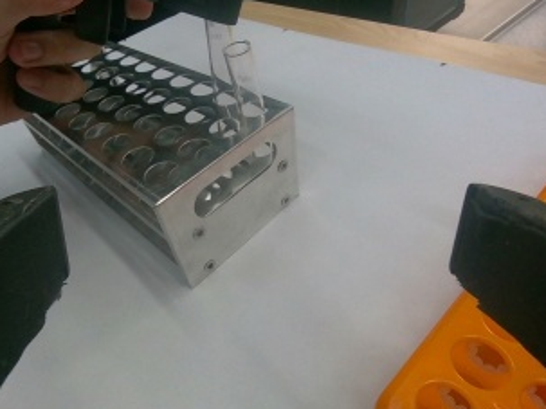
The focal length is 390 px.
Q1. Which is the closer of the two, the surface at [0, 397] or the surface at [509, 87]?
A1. The surface at [0, 397] is nearer.

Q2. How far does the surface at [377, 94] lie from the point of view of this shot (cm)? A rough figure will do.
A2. About 36cm from the camera.

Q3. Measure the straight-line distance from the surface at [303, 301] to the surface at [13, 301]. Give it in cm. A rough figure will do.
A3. Just about 17cm.

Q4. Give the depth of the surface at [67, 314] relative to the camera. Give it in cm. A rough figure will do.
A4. 23cm, roughly.

